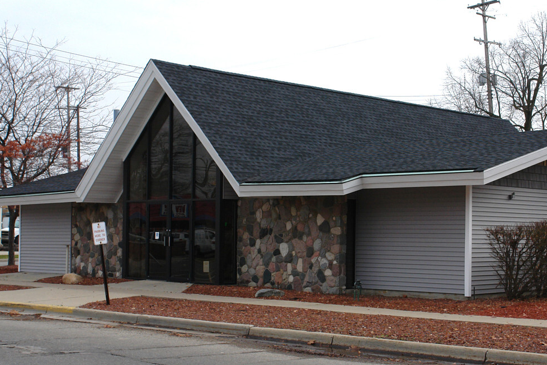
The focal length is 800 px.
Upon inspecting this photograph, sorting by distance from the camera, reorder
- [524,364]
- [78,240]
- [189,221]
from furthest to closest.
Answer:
[78,240] > [189,221] > [524,364]

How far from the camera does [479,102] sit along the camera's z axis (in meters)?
47.5

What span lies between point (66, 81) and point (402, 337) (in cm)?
3059

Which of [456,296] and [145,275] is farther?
[145,275]

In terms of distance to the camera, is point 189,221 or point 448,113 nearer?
point 189,221

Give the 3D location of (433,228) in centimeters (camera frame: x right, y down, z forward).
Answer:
(352, 100, 1750)

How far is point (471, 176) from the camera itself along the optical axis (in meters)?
15.7

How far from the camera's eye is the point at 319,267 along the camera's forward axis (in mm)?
18714

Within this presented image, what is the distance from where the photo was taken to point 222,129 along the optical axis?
67.9 feet

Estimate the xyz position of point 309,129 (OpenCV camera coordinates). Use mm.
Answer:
(1022, -1502, 22958)

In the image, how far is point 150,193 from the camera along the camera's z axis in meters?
23.0

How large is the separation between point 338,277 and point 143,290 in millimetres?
5389

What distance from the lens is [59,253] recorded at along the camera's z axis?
27330 mm

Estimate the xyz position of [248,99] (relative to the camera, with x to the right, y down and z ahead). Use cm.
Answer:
(-71, -237, 2316)

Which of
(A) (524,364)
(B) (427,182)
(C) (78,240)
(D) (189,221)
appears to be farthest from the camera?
(C) (78,240)

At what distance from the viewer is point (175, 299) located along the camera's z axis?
59.1 feet

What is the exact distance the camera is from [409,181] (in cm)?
1650

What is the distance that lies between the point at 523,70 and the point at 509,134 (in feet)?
87.1

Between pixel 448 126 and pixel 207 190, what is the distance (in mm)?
9379

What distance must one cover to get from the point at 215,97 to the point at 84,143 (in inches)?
880

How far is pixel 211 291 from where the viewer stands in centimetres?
1961

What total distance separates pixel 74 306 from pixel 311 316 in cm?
564

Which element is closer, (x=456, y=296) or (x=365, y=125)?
(x=456, y=296)
